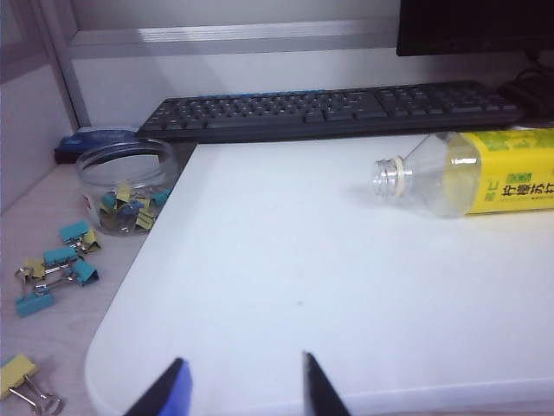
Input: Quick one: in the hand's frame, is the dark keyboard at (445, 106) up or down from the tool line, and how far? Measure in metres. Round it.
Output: 0.04m down.
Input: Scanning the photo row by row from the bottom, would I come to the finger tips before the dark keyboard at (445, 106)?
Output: Yes.
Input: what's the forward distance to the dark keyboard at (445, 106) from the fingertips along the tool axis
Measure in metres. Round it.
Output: Approx. 0.40m.
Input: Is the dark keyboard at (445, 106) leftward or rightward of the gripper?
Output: Right.
